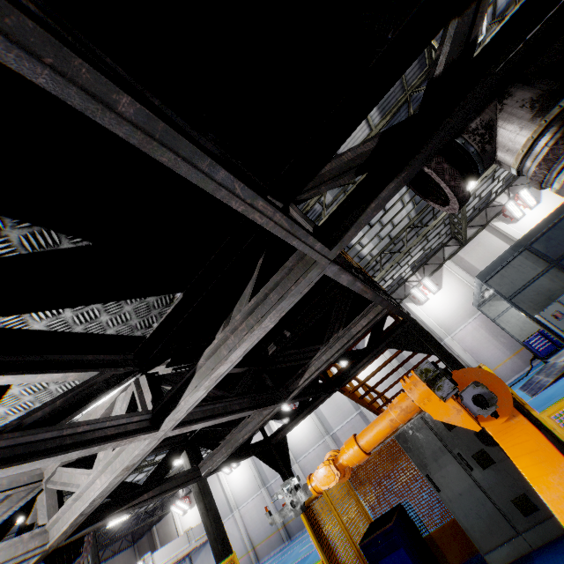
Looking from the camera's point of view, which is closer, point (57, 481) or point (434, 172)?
point (434, 172)

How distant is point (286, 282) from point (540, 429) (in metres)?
5.33

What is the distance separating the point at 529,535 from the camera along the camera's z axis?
14.2 feet

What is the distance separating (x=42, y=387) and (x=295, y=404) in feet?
81.7

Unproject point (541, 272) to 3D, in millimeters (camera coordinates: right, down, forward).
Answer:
(9670, -345, 10508)

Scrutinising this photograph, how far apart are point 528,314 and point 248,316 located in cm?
1265

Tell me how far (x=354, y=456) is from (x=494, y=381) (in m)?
1.17

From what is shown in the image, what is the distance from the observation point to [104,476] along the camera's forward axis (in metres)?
2.62

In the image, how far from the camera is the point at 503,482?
15.0 feet

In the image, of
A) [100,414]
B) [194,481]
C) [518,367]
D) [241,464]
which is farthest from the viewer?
[241,464]

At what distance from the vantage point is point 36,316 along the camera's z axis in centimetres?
192

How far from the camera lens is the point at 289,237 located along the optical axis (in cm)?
148

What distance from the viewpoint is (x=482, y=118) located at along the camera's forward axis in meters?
1.65

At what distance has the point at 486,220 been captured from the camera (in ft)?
66.3

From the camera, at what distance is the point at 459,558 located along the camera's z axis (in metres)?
5.23

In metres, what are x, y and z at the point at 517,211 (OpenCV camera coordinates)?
(15.79, -4.75, 18.89)

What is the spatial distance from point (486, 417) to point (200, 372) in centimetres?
215

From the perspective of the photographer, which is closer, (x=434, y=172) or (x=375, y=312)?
(x=434, y=172)

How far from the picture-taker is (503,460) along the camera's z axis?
4641 mm

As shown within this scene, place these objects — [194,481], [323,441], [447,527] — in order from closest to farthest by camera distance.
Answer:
[194,481], [447,527], [323,441]

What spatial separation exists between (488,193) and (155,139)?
23915mm

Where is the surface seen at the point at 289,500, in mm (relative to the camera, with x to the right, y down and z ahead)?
(64, 1858, 2393)

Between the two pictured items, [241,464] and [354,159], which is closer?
[354,159]
